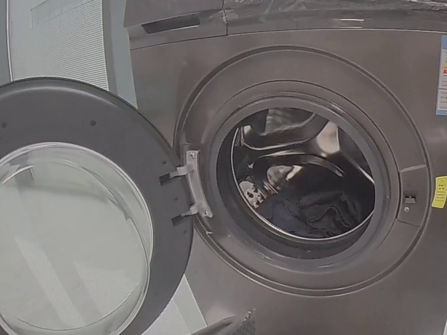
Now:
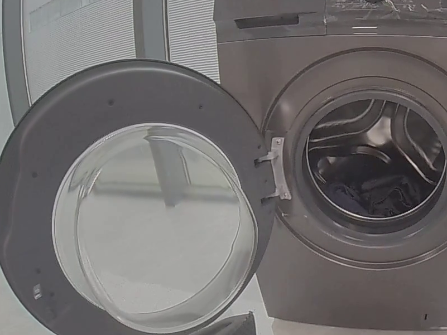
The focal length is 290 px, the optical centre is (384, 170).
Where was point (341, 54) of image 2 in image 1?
[246, 57]
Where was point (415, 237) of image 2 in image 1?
[348, 264]
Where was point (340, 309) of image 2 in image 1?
[280, 333]
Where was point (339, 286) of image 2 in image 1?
[274, 309]
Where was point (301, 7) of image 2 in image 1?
[201, 6]
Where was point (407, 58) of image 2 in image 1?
[320, 57]
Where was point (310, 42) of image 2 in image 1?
[214, 44]
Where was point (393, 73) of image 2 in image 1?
[305, 75]
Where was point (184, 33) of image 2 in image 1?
hidden
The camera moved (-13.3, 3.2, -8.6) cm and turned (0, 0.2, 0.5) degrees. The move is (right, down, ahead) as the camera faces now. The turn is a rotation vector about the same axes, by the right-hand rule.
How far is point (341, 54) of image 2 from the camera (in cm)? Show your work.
In image 1: (246, 57)
Lens distortion: too large to triangulate
Estimated depth ≈ 47.2 cm
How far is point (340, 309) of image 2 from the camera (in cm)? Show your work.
In image 1: (280, 333)
Lens distortion: too large to triangulate
Estimated depth ≈ 69.1 cm
